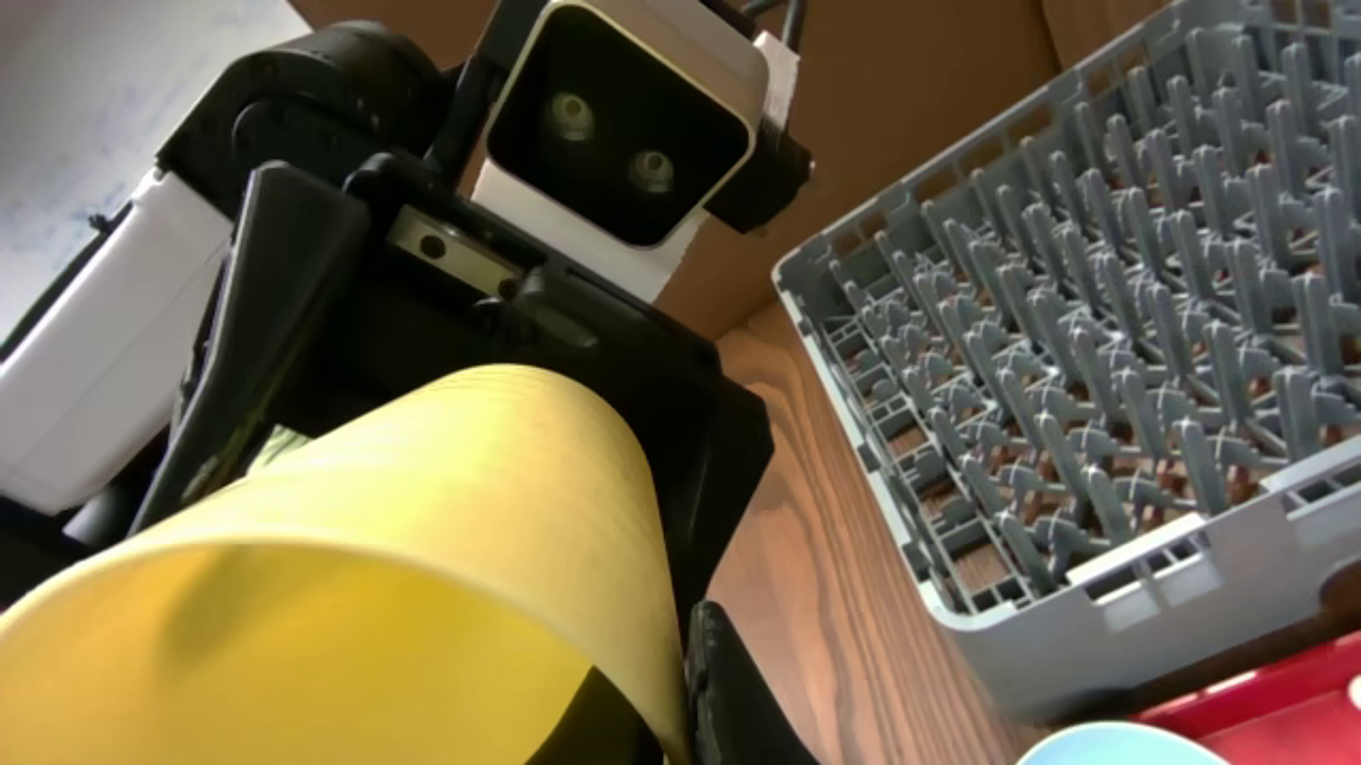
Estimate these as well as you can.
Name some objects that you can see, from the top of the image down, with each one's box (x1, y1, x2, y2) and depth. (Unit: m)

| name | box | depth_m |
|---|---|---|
| gray dish rack | [774, 0, 1361, 720] | 0.489 |
| red tray | [1136, 631, 1361, 765] | 0.332 |

